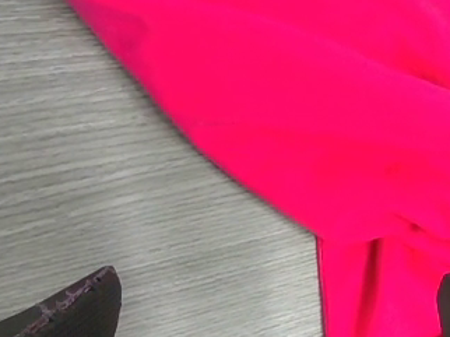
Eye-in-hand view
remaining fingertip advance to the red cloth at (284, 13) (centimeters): 16.0
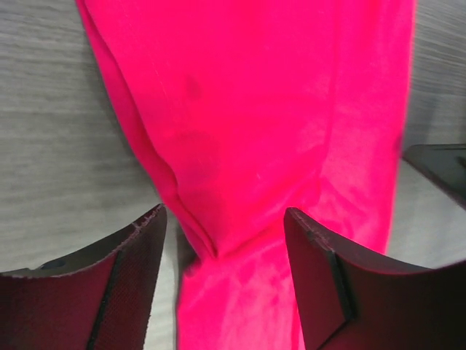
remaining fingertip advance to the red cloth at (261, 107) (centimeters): 6.7
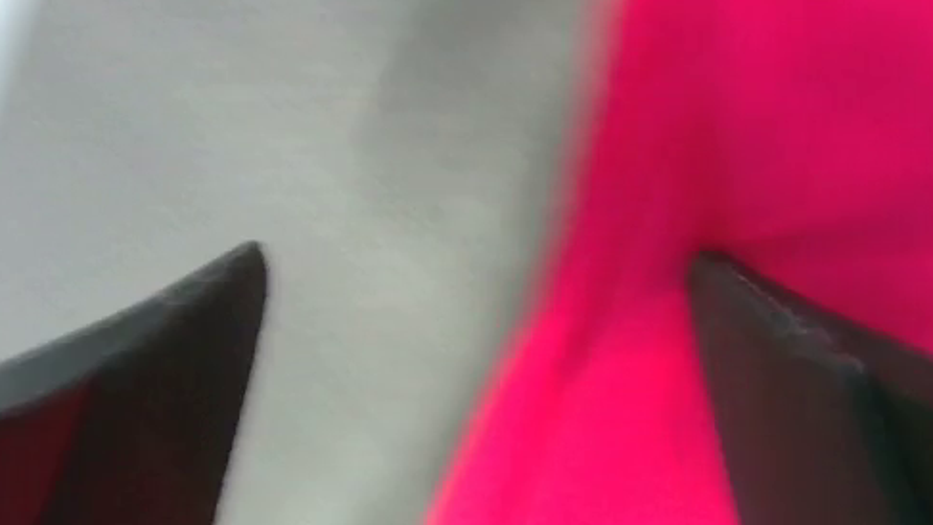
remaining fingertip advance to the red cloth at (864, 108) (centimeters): 1.4
